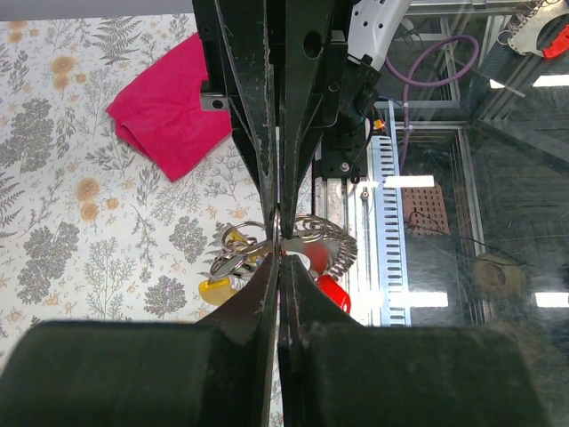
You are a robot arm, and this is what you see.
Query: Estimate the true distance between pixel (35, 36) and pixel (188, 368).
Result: Around 90.1 cm, point to point.
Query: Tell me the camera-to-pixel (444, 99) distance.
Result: 57.3 cm, roughly.
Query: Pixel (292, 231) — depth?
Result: I'd estimate 15.5 cm.
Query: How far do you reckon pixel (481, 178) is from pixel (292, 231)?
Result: Looks like 47.5 cm.
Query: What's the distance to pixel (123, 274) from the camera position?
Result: Roughly 51.0 cm from the viewpoint.
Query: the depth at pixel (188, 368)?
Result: It's roughly 3.1 cm from the lens.
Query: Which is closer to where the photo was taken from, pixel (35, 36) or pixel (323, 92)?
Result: Pretty sure it's pixel (323, 92).
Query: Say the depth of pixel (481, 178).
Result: Pixel (481, 178) sits about 52.3 cm away.
